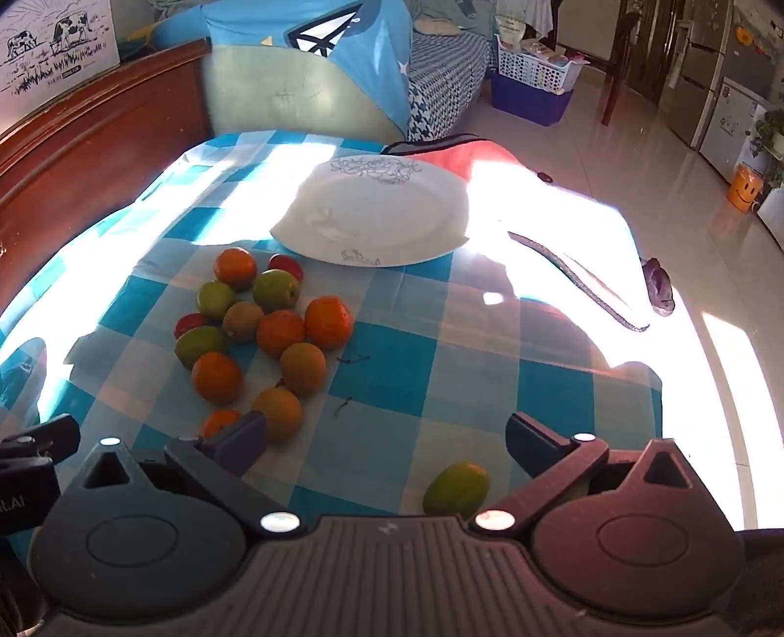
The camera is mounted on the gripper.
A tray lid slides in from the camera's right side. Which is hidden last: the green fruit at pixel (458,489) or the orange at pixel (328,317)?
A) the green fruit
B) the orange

B

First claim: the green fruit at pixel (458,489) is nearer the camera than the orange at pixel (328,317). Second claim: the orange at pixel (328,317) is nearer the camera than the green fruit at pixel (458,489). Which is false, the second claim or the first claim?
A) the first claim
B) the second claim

B

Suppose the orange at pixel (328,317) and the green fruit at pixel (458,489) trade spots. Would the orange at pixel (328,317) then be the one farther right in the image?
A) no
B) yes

B

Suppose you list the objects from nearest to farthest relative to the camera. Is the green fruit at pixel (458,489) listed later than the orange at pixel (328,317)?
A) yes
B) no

B

